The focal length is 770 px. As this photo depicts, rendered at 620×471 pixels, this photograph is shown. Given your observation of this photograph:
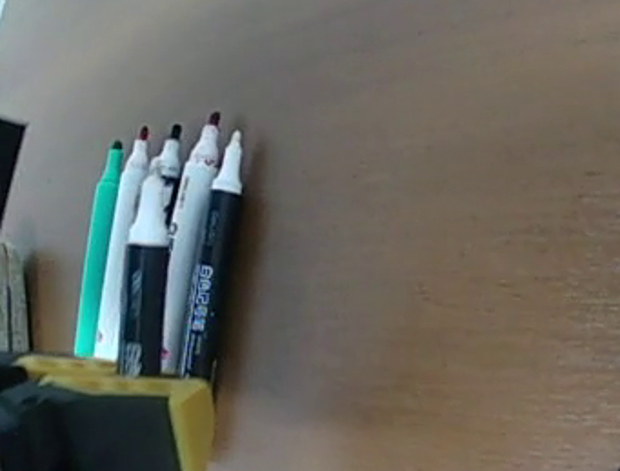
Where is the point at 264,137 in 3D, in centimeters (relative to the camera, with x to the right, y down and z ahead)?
(-2.0, -4.1, 32.3)

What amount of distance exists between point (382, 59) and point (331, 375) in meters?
0.116

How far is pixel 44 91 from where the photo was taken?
1.822ft

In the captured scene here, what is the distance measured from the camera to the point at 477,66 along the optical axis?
9.58 inches

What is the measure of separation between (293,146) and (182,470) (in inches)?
5.50

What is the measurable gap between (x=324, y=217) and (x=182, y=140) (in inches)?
4.71

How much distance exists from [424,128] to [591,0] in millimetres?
72

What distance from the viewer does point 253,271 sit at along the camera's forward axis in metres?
0.310

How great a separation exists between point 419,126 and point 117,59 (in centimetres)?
26.8

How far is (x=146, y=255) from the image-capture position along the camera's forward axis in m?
0.343

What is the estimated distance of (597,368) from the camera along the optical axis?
19.2cm

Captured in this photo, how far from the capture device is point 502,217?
22.5 centimetres

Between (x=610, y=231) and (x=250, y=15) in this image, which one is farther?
(x=250, y=15)

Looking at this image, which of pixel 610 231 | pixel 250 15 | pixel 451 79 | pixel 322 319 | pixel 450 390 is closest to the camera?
pixel 610 231

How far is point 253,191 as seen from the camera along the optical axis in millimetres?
321

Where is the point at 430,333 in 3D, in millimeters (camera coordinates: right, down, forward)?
(37, 31, 237)

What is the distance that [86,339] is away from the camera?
0.388 metres

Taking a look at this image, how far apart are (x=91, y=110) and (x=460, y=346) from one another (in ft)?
1.084

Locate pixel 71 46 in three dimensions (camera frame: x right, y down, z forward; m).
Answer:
(-0.176, -0.141, 0.531)

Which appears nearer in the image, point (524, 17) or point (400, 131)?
point (524, 17)

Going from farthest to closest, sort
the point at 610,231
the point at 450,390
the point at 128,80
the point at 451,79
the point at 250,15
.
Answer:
1. the point at 128,80
2. the point at 250,15
3. the point at 451,79
4. the point at 450,390
5. the point at 610,231

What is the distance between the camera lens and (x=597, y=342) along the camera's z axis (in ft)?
0.635

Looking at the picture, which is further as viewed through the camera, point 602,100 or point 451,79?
point 451,79
